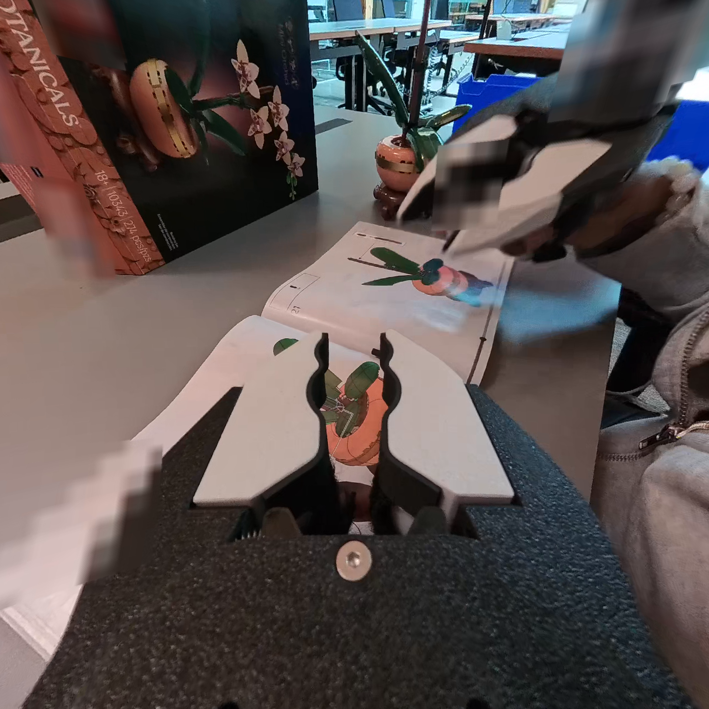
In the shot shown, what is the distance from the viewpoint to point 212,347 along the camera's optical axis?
226 mm

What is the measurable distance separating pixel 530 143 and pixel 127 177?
29.8 cm

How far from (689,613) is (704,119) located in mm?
455

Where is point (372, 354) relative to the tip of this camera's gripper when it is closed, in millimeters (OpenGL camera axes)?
(13, -9, -76)

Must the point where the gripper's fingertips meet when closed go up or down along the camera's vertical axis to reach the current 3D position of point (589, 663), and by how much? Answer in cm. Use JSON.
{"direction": "down", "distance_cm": 5.0}

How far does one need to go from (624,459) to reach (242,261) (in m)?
0.350

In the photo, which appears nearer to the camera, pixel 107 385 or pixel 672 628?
pixel 672 628

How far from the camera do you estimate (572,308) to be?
260 millimetres

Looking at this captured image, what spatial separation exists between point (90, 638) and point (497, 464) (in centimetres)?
7.9

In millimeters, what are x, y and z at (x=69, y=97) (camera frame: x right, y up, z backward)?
(-188, 170, -197)

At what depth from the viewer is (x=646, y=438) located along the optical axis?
0.657 feet

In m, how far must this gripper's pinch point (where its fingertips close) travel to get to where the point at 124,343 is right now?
0.194

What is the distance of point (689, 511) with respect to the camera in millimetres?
138

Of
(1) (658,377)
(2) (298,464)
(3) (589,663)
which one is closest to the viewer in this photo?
(3) (589,663)

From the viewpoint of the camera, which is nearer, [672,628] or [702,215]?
[672,628]

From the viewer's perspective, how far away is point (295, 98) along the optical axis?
1.077ft

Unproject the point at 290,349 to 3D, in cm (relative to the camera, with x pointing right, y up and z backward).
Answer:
(-2.4, 0.2, -11.2)

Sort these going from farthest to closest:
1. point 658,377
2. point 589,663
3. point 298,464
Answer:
1. point 658,377
2. point 298,464
3. point 589,663

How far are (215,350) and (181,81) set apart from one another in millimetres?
225

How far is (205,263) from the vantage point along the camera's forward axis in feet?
0.987

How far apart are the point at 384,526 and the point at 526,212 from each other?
0.168m

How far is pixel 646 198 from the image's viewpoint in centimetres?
19.1

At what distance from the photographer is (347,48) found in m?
2.146

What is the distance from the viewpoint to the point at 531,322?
0.809 feet

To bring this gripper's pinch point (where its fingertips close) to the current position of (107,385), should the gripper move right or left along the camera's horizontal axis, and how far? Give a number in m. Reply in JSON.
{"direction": "left", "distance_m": 0.167}

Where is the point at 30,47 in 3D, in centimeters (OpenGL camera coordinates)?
(-19.2, 18.2, -17.6)

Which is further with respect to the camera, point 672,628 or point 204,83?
point 204,83
